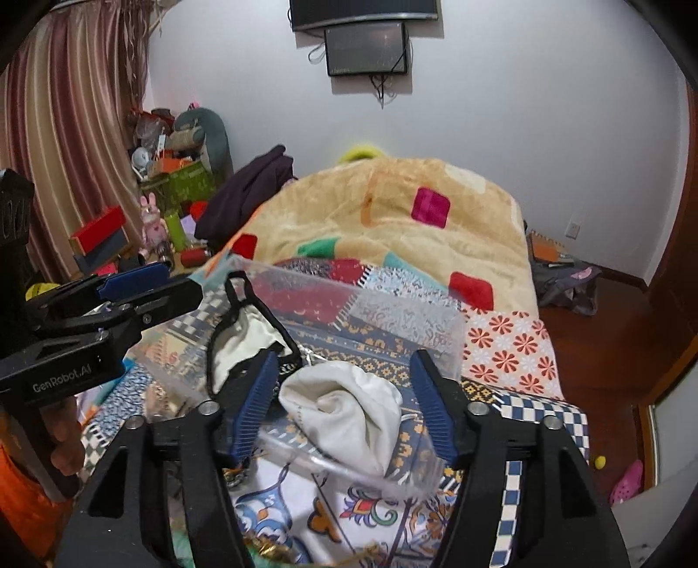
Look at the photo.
**Question:** Find the depth of the spot at (x=210, y=391).
Options: 13.3 centimeters | 22.2 centimeters
**Answer:** 22.2 centimeters

**Question:** does the spot at (x=133, y=212) exceed 230 centimeters in distance from the camera
Options: No | Yes
**Answer:** No

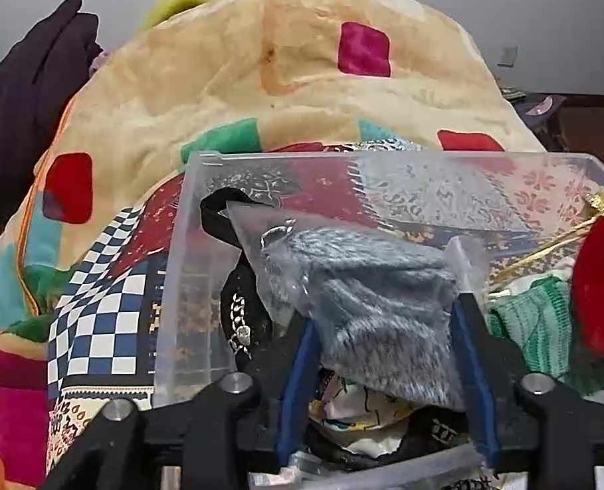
**Question:** Find the depth of the spot at (x=423, y=315).
Options: 62.5 centimeters | 35.8 centimeters | 11.7 centimeters | 20.5 centimeters
**Answer:** 11.7 centimeters

**Question:** does the spot at (x=92, y=23) exceed 100 centimeters in distance from the camera
Options: No | Yes
**Answer:** No

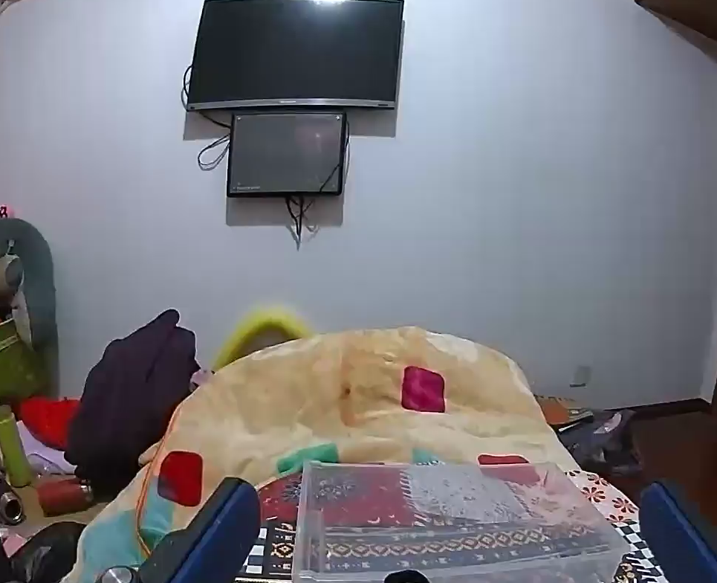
**Question:** Find the depth of the spot at (x=129, y=548).
Options: 51.2 centimeters | 32.0 centimeters
**Answer:** 51.2 centimeters

**Question:** does the spot at (x=643, y=411) exceed 100 centimeters in distance from the camera
Options: Yes | No
**Answer:** Yes

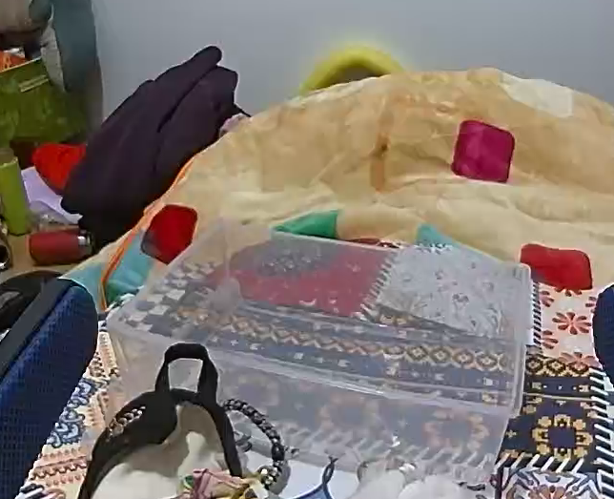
**Question:** Find the depth of the spot at (x=425, y=76).
Options: 54.6 centimeters | 90.9 centimeters
**Answer:** 90.9 centimeters

**Question:** does the spot at (x=506, y=85) exceed 40 centimeters in distance from the camera
Options: Yes | No
**Answer:** Yes

